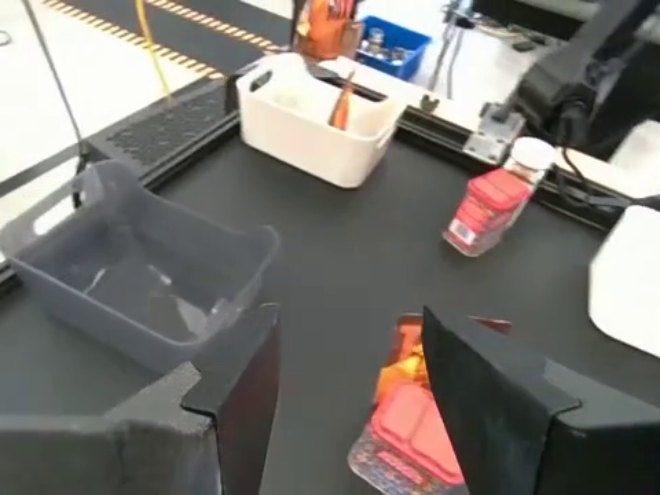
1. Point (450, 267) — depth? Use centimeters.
52 cm.
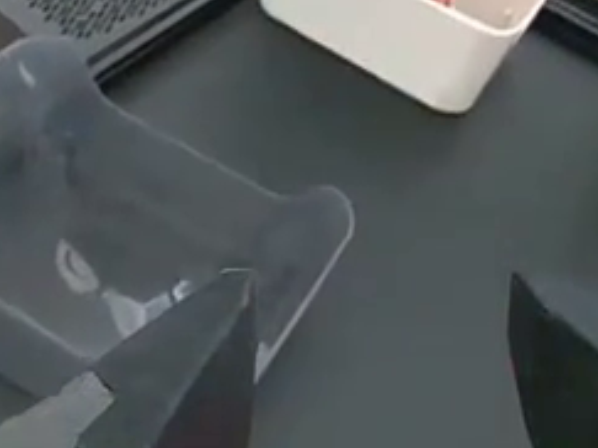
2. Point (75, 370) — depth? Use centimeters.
32 cm.
